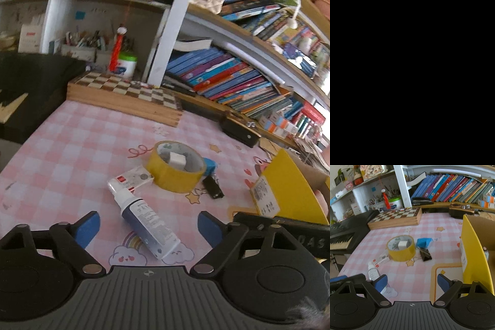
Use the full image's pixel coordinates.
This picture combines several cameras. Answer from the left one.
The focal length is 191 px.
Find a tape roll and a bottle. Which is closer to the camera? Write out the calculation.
Tape roll: at (176, 170), depth ≈ 26.8 cm
Bottle: at (147, 223), depth ≈ 20.0 cm
Depths: 20.0 < 26.8
Answer: bottle
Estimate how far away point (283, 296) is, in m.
0.038
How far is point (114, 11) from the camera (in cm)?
57.1
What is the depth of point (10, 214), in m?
0.180
